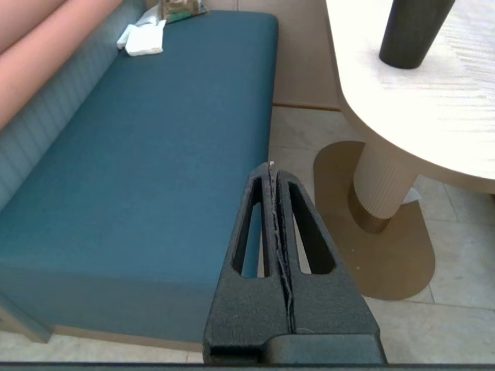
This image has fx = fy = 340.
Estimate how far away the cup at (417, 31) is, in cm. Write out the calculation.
Actual size ≈ 6.5 cm
Edge pixels: (387, 23), (435, 36)
Apparent size = sqrt((435 - 387)^2 + (36 - 23)^2) = 50 px
Distance from the camera = focal length * actual size / apparent size = 340 * 6.5 / 50 = 44.2 cm
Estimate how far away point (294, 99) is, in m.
1.58
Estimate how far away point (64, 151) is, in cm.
75.3
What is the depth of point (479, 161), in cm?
35.6
